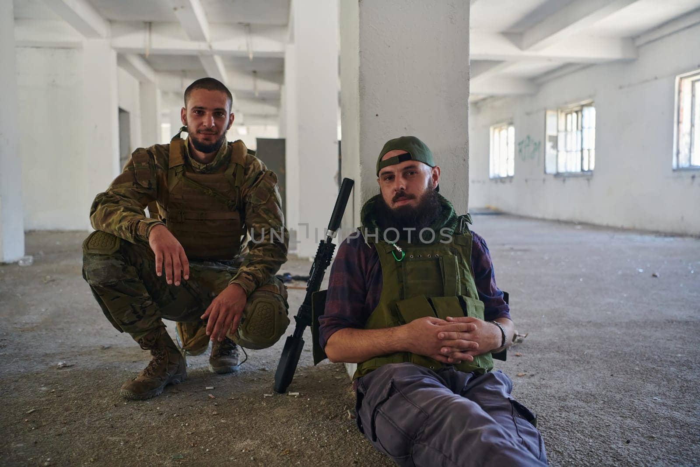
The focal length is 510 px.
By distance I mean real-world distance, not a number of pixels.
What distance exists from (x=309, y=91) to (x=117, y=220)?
4.14 m

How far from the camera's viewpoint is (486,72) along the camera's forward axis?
11.3 meters

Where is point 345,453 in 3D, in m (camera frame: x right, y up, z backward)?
(-0.01, -0.69, -1.59)

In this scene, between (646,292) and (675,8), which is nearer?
(646,292)

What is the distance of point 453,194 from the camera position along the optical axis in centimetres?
204

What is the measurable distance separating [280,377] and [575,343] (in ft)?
5.47

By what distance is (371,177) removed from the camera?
6.61ft

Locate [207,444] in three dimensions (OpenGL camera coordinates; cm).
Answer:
(-46, -68, -164)

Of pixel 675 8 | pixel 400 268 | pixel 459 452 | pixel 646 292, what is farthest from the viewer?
pixel 675 8

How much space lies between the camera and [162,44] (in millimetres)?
8703

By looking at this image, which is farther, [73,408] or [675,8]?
[675,8]

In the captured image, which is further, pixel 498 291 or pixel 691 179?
pixel 691 179

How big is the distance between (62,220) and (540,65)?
411 inches

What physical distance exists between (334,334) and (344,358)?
8 cm

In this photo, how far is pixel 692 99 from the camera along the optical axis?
26.9 feet

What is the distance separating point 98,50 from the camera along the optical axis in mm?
8734

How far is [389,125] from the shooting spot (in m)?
2.00

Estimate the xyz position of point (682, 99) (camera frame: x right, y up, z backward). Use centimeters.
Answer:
(544, 220, -834)

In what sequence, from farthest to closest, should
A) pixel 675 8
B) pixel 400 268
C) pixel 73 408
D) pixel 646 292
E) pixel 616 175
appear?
pixel 616 175
pixel 675 8
pixel 646 292
pixel 73 408
pixel 400 268

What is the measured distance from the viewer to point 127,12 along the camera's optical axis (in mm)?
8164

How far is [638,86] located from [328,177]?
6.77 meters

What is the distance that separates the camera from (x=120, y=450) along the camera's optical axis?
1.60 m

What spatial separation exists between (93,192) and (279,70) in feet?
16.2
